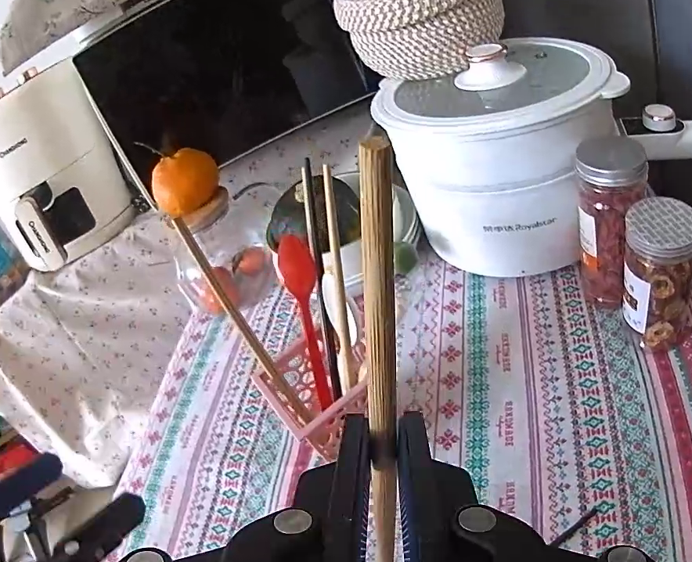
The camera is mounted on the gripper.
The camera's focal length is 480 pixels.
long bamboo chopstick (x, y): (376, 285)
